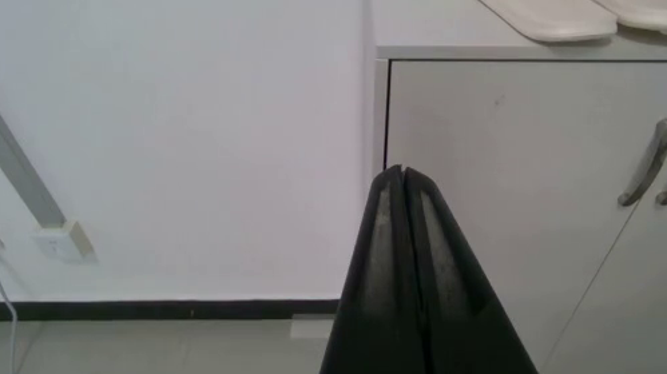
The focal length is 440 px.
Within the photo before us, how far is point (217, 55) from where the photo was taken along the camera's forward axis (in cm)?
50.2

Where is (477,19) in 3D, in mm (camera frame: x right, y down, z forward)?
(92, -107, 273)

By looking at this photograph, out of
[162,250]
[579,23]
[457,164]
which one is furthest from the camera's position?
[162,250]

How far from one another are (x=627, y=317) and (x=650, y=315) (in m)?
0.02

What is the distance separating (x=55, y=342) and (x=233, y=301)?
1.031 feet

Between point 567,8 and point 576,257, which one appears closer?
point 567,8

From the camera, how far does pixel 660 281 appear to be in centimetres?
38.4

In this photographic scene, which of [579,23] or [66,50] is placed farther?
[66,50]

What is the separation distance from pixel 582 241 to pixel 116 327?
2.514 feet

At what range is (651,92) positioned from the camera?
26.3cm

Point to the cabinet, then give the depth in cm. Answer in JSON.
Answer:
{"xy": [543, 209], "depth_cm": 32.6}

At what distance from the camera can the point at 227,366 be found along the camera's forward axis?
2.415 feet

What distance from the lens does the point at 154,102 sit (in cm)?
53.6

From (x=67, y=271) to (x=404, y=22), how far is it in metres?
0.70

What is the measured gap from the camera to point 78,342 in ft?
2.53

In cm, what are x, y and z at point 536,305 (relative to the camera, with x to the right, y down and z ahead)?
(19.9, 11.7, 40.9)

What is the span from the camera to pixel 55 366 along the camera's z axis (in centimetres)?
74.4

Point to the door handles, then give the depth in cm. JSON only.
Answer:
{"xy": [660, 146], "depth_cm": 28.0}

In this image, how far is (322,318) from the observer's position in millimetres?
790
